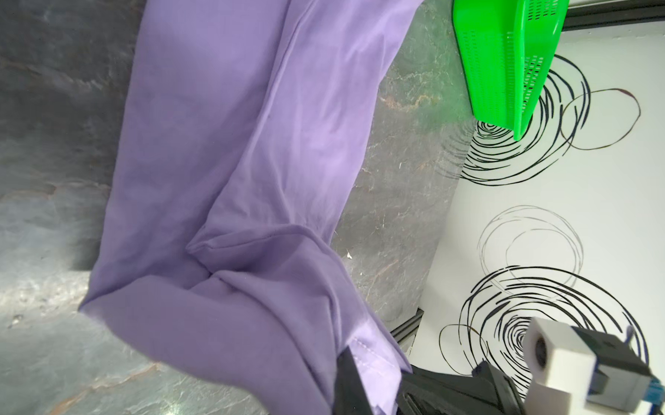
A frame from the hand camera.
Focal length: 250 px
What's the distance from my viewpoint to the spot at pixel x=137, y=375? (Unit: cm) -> approximately 16.7 cm
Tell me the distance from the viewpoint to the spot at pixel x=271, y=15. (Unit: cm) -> approximately 16.1 cm
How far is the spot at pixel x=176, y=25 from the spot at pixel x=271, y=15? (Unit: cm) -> approximately 5.9 cm
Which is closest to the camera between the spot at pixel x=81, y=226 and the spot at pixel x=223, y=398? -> the spot at pixel x=81, y=226
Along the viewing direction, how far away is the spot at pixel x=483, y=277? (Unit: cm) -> approximately 64.5 cm
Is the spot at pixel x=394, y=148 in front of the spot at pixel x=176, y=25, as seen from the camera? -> no
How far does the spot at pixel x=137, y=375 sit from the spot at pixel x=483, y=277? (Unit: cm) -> approximately 70.8 cm
